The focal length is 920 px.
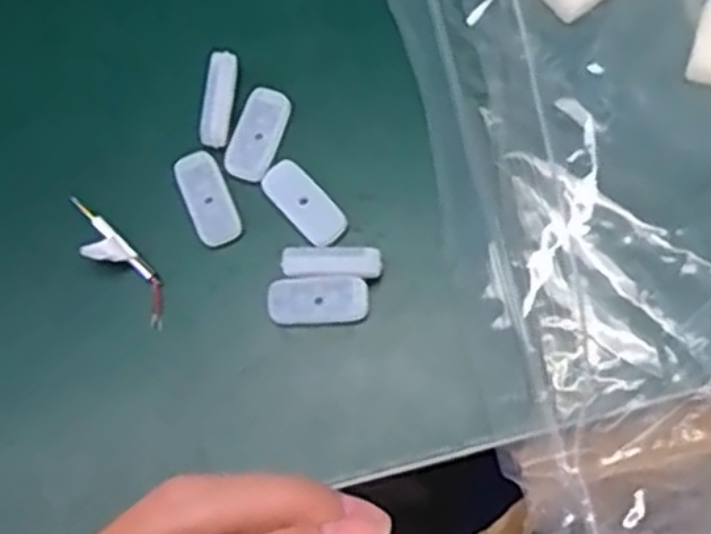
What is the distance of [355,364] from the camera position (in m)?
0.392

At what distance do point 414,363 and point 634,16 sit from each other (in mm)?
191

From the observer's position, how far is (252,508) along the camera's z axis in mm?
231

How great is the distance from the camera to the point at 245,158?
420 mm

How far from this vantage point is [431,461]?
38.0 centimetres

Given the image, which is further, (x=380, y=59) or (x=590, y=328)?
(x=380, y=59)

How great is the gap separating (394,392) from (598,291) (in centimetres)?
9.7

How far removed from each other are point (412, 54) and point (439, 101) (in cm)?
2.9

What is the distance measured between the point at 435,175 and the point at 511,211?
0.038 meters

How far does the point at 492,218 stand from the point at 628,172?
6.6 centimetres

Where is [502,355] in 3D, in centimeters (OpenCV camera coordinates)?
(6.3, 3.8, 38.9)

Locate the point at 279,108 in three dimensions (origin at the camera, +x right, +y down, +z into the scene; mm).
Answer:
(-35, -72, 424)

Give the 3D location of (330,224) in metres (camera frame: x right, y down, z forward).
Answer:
(-0.011, -0.019, 0.406)

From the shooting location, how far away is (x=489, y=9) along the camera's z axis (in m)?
0.384

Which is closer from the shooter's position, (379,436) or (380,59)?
(379,436)

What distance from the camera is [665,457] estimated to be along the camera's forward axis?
37.7 cm

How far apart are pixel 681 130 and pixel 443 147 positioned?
106 millimetres

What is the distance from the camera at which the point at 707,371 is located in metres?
0.379

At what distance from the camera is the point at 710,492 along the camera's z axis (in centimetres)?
37.3

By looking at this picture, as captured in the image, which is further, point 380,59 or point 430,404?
point 380,59

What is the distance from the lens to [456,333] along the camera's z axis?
1.291ft
